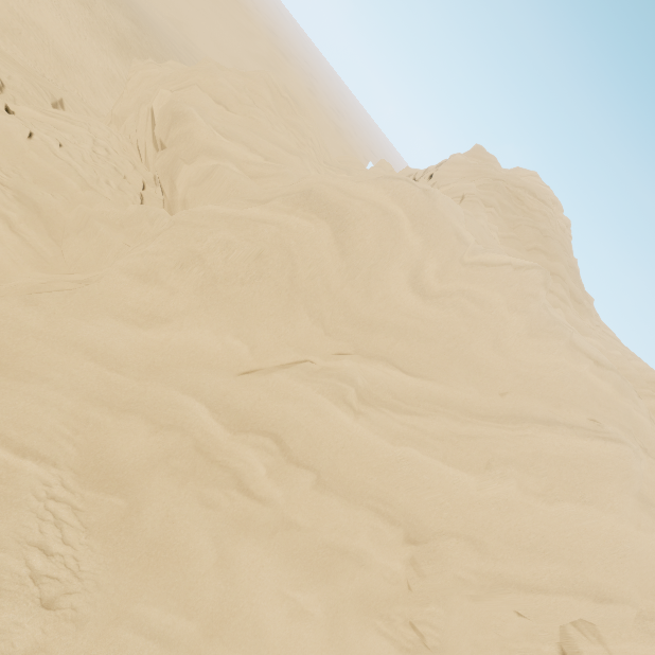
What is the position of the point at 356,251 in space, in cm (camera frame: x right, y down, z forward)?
(66, -172, 767)

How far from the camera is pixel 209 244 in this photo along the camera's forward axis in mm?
6861

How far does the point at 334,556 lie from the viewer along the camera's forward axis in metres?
6.98

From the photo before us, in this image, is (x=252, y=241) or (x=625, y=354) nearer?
(x=252, y=241)

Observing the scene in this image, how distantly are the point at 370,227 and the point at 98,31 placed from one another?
5241 cm

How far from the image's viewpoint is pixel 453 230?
826 cm

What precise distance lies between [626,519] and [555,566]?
1856 mm

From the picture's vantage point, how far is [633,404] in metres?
9.67

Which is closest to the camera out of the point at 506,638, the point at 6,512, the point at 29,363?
the point at 6,512

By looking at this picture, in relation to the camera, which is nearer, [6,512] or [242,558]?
[6,512]

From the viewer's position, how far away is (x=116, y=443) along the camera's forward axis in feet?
20.1

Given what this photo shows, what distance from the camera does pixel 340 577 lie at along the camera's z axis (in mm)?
7050

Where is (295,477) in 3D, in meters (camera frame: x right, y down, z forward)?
(-0.66, 3.03, 6.88)

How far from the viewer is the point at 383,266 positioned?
806 cm

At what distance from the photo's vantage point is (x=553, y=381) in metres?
8.97

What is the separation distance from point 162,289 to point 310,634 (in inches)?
293

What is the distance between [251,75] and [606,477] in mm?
18634

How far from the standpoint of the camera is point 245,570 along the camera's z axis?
20.6ft

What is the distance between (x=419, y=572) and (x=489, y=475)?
2.72 metres

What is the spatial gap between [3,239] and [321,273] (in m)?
10.8

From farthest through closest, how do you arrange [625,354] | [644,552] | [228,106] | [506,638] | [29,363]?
[625,354]
[228,106]
[506,638]
[644,552]
[29,363]

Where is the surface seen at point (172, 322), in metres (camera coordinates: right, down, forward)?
(-3.30, -0.11, 7.17)

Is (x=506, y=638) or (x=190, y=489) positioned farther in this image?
(x=506, y=638)
